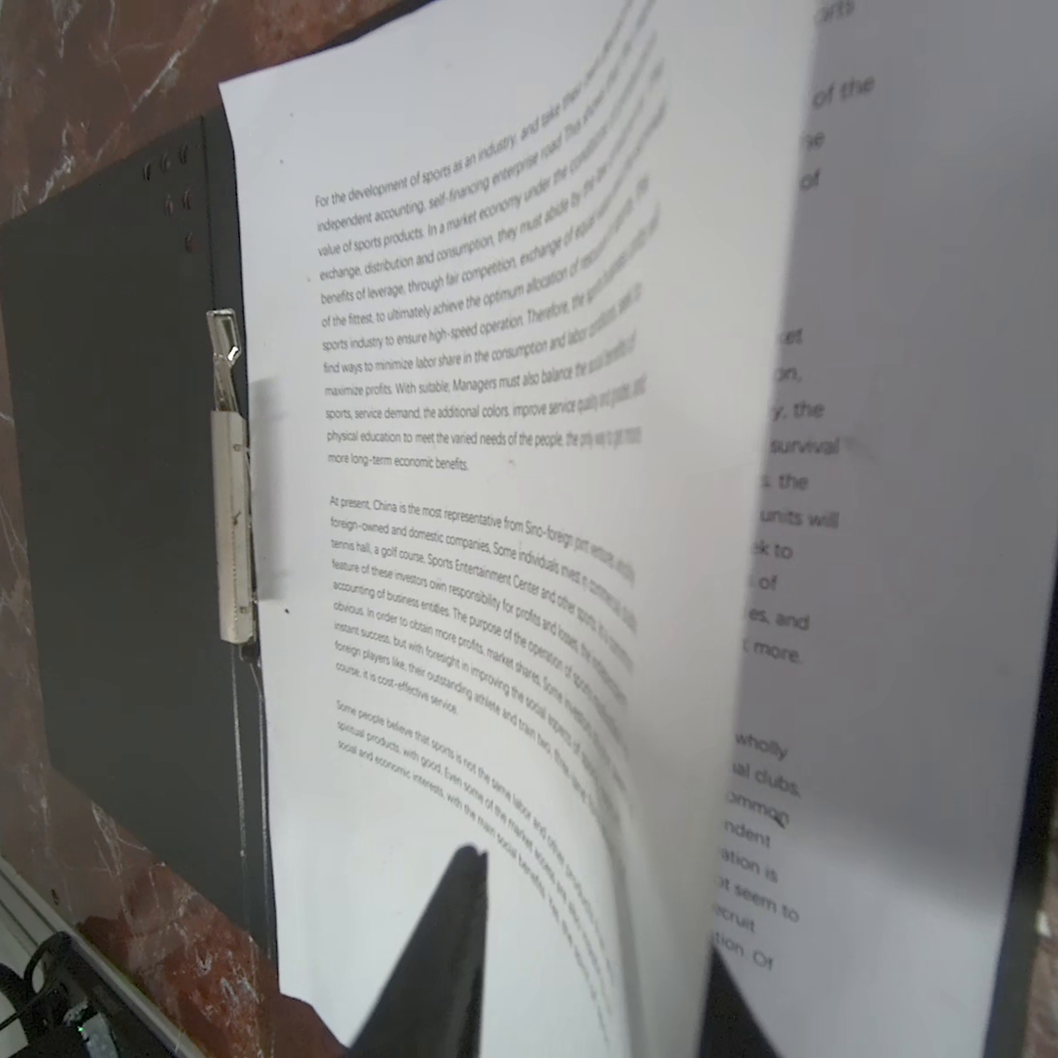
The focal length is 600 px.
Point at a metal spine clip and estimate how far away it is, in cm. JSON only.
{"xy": [229, 435], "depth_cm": 20.4}
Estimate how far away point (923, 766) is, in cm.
10.7
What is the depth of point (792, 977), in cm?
12.4
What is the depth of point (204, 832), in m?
0.27
